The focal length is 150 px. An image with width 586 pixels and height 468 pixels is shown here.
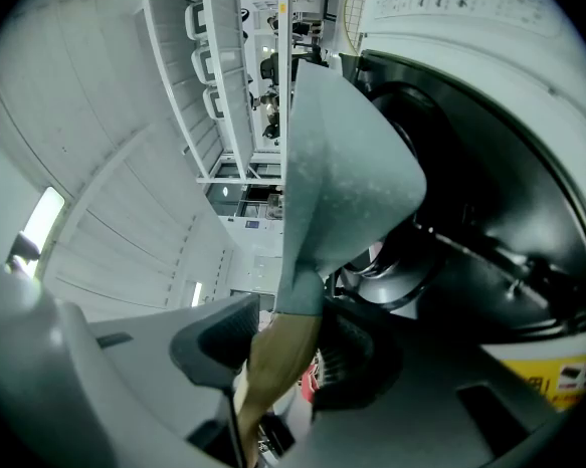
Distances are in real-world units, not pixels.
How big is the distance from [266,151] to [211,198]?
15.227ft

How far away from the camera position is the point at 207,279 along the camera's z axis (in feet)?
11.050

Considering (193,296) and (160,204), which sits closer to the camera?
(160,204)

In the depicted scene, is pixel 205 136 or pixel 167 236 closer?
pixel 205 136

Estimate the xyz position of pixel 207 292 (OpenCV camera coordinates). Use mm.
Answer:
(-2077, 1463, 3349)

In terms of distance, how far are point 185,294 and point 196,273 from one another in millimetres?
527

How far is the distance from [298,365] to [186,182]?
9.977 ft

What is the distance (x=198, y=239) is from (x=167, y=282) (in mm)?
1074

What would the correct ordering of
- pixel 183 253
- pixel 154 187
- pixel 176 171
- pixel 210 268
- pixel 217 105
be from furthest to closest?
pixel 210 268, pixel 183 253, pixel 176 171, pixel 154 187, pixel 217 105

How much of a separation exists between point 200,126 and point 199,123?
0.033 meters

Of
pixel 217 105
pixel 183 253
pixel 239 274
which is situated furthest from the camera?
pixel 239 274

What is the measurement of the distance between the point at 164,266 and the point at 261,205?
12.525 ft

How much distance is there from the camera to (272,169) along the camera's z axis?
5.407 meters

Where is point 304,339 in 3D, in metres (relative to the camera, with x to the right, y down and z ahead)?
(0.006, 0.054, 0.070)

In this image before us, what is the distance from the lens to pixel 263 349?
69 millimetres

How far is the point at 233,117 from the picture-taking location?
0.971 meters

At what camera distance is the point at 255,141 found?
163.9cm

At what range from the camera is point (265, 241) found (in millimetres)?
4765

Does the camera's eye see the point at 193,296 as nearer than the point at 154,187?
No

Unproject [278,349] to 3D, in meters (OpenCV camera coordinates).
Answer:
(-0.007, 0.060, 0.068)

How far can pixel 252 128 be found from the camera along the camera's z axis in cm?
146.3

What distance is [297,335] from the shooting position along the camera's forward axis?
71 millimetres

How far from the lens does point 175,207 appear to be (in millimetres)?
2145
